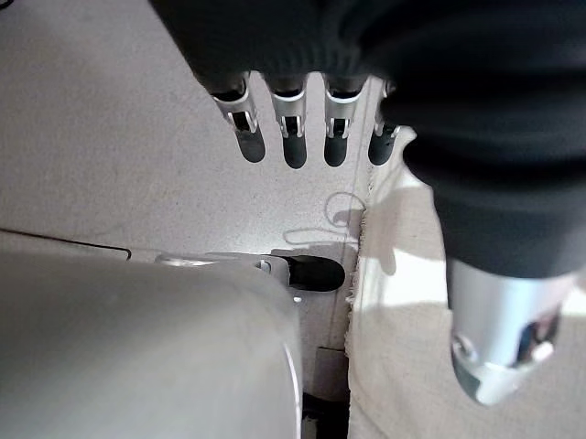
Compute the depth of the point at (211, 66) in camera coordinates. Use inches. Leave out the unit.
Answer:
3.1
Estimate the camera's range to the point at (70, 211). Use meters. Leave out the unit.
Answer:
0.641
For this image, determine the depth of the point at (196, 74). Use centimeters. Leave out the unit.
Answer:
8.6
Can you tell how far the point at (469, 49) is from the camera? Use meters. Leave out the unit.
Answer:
0.045
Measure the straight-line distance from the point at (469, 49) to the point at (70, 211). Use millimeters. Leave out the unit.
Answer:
828
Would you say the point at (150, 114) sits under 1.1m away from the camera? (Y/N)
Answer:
Y
